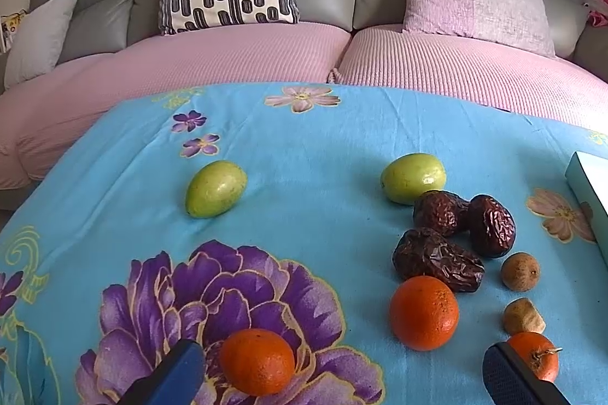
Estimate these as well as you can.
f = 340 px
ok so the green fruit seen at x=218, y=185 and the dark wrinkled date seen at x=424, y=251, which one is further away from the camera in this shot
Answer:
The green fruit.
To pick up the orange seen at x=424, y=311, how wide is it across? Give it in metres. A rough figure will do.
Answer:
Approx. 0.03 metres.
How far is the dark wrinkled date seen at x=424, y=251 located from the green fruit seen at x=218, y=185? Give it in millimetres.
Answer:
Approx. 149 millimetres.
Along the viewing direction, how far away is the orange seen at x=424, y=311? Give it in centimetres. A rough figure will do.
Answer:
Approx. 15 centimetres.
